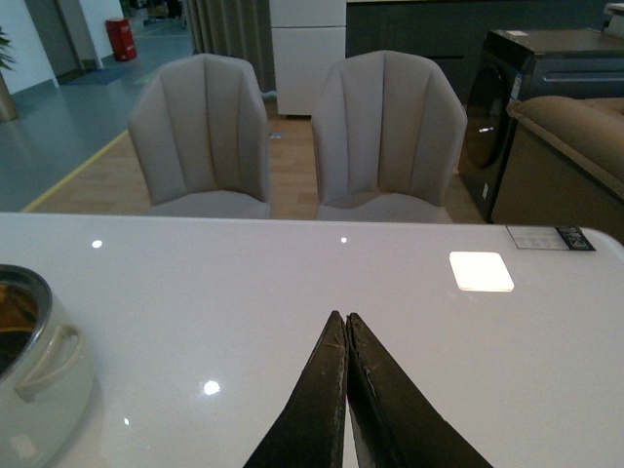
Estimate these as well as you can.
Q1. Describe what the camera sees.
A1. A glossy white table with a pale pot on the left, a small white square on the right and dark gripper fingers at the bottom, with two grey chairs, a dark front-loading machine and a brown padded piece of furniture behind it.

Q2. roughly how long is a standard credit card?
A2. About 8.6 cm

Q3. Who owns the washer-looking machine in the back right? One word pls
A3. Unknown

Q4. What's the distance to the point at (606, 325) from the camera position?
A4. 0.557 metres

Q5. So how far away from us is the point at (60, 316) in this picture?
A5. 0.402 metres

Q6. What's the camera's distance to the point at (323, 106)?
A6. 1.139 metres

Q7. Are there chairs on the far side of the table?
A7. Yes, there are chairs across the table.

